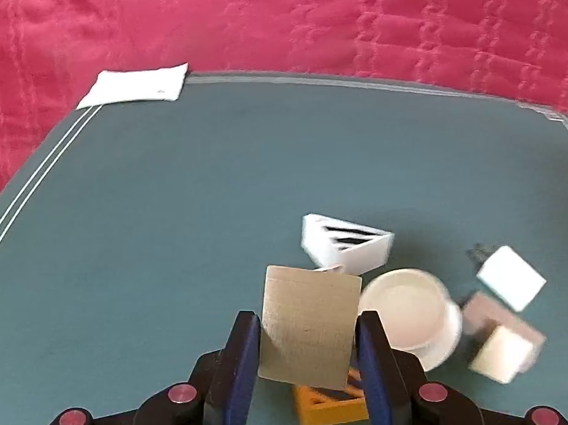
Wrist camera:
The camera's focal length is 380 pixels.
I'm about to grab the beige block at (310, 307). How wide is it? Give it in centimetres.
Approximately 3 centimetres.
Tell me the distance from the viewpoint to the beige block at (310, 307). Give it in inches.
Approximately 4 inches.
